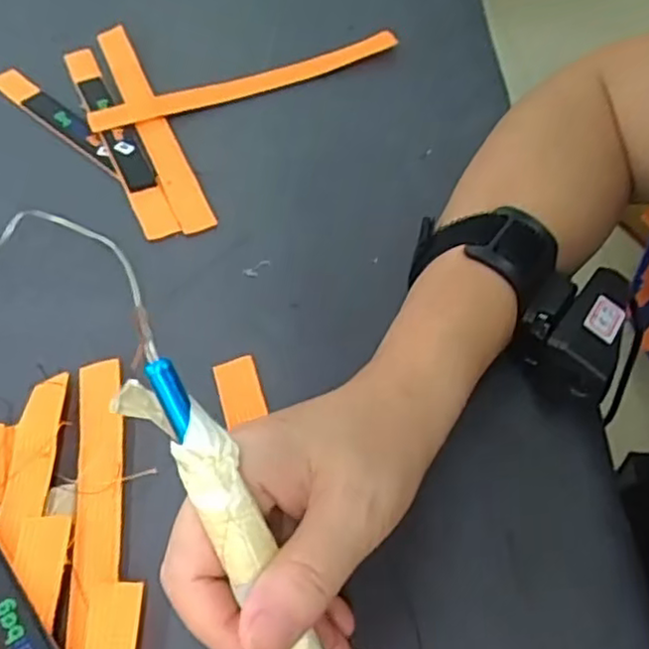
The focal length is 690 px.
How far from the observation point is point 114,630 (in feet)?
0.878

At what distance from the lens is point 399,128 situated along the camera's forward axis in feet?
1.478

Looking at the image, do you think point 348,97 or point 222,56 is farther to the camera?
point 222,56

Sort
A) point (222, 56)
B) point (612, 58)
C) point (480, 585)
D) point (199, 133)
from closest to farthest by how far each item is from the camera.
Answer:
point (480, 585)
point (612, 58)
point (199, 133)
point (222, 56)

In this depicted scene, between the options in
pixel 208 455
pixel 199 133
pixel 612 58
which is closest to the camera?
pixel 208 455

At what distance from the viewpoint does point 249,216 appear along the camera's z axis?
41.4 cm

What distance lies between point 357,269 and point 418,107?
142 mm

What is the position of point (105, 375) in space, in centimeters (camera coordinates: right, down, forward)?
(-10.9, 2.5, 34.3)

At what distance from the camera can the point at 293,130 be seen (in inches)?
18.17

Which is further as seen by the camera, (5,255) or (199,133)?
(199,133)

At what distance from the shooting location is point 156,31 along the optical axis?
86.0cm

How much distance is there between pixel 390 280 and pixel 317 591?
202 mm

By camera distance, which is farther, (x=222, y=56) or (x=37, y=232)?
(x=222, y=56)

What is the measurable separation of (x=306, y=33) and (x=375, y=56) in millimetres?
489

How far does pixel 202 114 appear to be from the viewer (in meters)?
0.480

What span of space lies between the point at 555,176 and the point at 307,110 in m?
0.204

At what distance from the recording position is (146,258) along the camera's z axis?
1.299 ft

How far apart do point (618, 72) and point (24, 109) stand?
39.3 centimetres

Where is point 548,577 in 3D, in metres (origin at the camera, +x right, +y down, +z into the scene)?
(0.089, 0.100, 0.274)

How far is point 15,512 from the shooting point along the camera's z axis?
0.973 feet

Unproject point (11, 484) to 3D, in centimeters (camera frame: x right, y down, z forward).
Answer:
(-13.7, 7.0, 30.2)

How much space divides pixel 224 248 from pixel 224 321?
0.053 meters

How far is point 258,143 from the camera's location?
45.5cm
